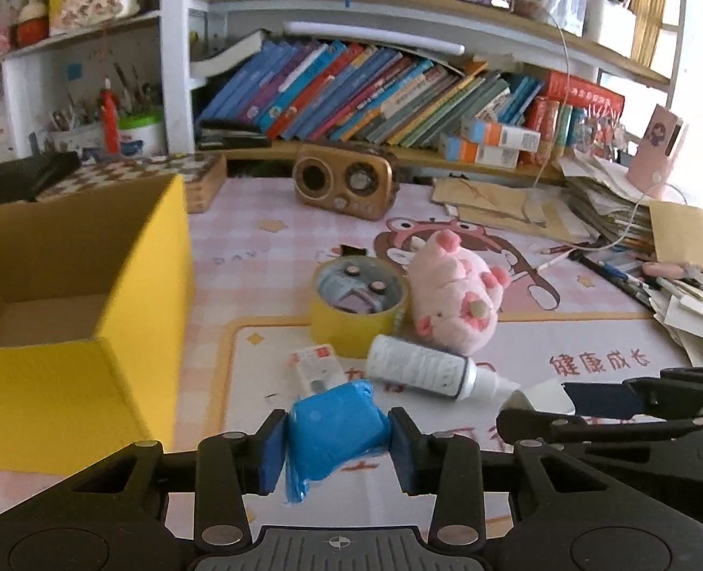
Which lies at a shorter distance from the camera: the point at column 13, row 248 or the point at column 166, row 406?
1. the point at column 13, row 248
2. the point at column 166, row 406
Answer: 2. the point at column 166, row 406
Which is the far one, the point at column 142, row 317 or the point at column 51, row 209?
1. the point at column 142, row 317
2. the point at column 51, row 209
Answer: 2. the point at column 51, row 209
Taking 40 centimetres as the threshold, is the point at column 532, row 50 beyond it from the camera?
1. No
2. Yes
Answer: 2. Yes
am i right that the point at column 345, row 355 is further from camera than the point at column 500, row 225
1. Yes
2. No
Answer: 2. No
